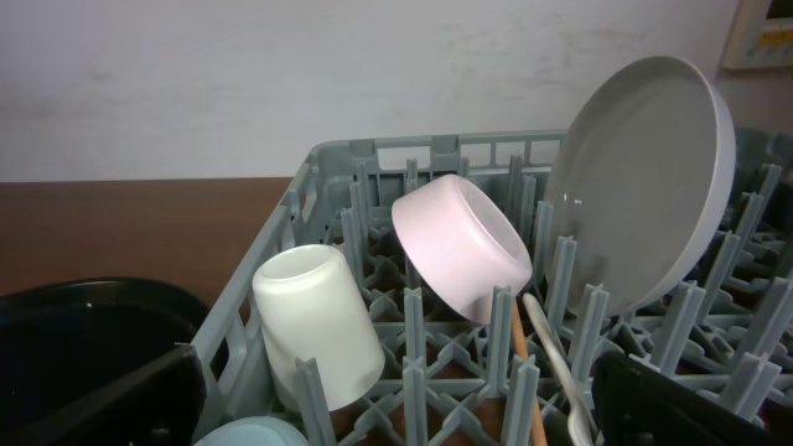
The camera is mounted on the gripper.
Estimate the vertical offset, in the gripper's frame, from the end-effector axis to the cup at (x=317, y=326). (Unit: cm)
Go 8cm down.
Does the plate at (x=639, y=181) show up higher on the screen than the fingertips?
Yes.
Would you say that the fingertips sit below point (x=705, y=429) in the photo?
No.
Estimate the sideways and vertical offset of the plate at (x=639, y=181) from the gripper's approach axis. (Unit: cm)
Go 17cm right and 2cm down.
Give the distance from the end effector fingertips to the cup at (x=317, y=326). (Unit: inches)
5in away.
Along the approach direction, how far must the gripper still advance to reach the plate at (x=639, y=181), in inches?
8in.
